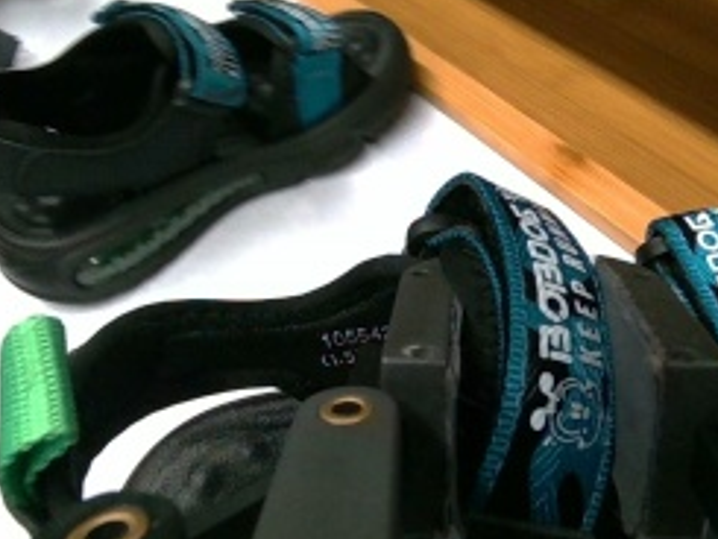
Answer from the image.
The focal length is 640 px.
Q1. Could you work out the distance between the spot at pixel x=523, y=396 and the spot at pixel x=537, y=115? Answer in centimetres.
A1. 23.2 cm

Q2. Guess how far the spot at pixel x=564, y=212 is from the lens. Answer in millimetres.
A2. 253 mm

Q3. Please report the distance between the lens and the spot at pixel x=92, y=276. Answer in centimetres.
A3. 26.3 cm

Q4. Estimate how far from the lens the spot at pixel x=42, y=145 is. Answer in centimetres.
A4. 22.4 cm

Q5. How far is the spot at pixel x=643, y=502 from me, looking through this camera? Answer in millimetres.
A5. 74 mm

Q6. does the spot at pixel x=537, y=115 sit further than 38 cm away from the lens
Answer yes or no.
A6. No

